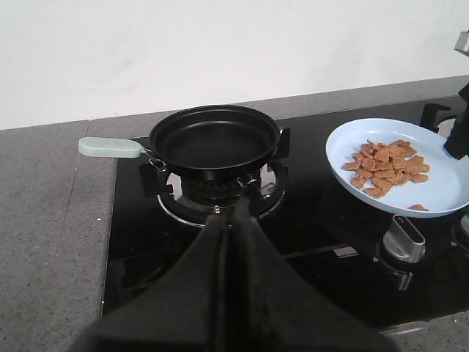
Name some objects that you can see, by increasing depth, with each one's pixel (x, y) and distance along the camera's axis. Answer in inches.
1. black gas stove: [330, 237], 16.4 in
2. brown food piece: [377, 192], 17.9 in
3. brown food piece: [384, 184], 18.4 in
4. brown food piece: [357, 182], 18.4 in
5. brown food piece: [390, 173], 18.7 in
6. brown food piece: [401, 178], 18.7 in
7. brown food piece: [418, 177], 18.7 in
8. black frying pan: [207, 142], 18.8 in
9. brown food piece: [398, 163], 18.9 in
10. brown food piece: [381, 166], 19.0 in
11. brown food piece: [361, 173], 19.0 in
12. brown food piece: [368, 164], 19.1 in
13. brown food piece: [355, 165], 19.3 in
14. brown food piece: [383, 155], 19.3 in
15. brown food piece: [393, 149], 19.7 in
16. brown food piece: [410, 151], 19.8 in
17. brown food piece: [401, 143], 20.3 in

